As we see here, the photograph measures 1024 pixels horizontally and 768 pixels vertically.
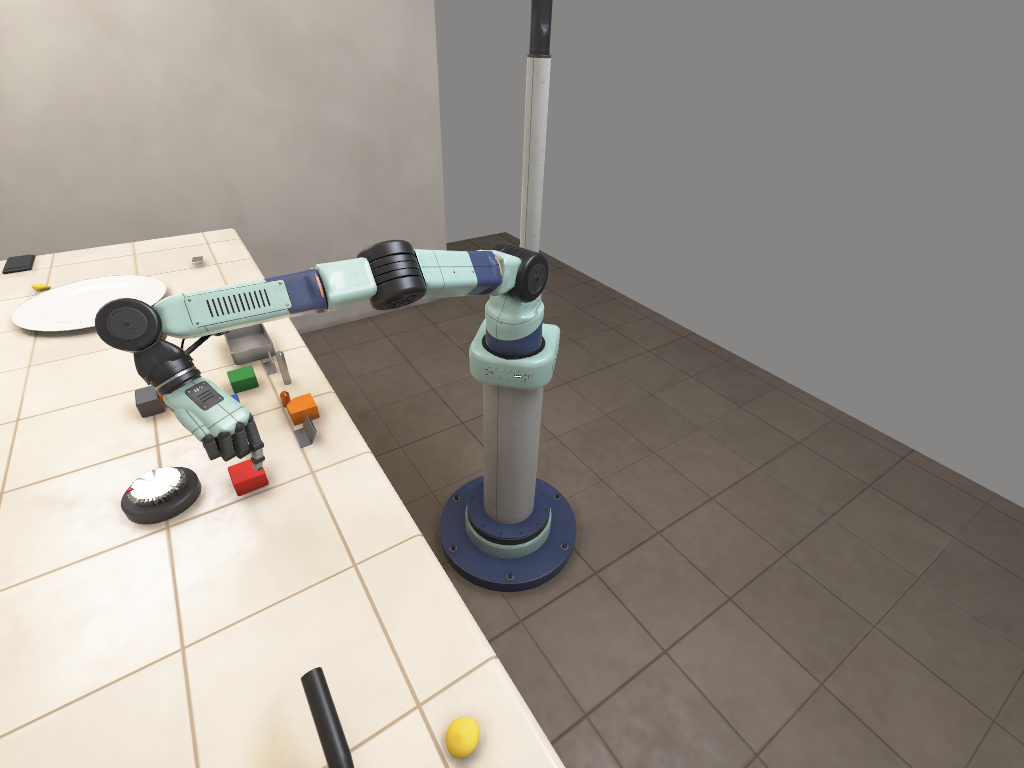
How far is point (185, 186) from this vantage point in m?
2.18

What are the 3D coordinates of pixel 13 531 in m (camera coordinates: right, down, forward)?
(-0.761, 0.225, 0.747)

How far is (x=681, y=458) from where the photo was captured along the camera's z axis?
6.791 feet

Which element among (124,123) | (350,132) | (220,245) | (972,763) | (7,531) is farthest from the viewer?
(350,132)

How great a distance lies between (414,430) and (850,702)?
1717 millimetres

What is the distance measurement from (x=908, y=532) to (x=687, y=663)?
3.480 feet

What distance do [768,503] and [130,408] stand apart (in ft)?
6.61

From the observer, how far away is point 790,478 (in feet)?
6.54

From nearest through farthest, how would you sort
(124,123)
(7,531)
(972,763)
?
1. (7,531)
2. (972,763)
3. (124,123)

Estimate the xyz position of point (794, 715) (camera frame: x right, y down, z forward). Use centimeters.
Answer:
(74.5, 87.4, 129.1)

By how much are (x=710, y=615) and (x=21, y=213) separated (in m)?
2.93

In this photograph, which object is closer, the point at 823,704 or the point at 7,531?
the point at 7,531

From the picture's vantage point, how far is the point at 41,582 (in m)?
0.68

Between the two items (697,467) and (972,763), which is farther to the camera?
(697,467)

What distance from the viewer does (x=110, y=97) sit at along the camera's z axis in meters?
1.91

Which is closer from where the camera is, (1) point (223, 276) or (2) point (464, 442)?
(1) point (223, 276)

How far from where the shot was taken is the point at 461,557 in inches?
62.86

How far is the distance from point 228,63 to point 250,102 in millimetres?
152

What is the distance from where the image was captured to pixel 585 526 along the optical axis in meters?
1.77

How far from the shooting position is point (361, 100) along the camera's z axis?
2.39m

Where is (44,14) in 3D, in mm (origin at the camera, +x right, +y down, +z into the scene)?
(-1636, -1293, 1713)

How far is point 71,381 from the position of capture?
1.06 m

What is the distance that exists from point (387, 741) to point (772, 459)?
78.02 inches
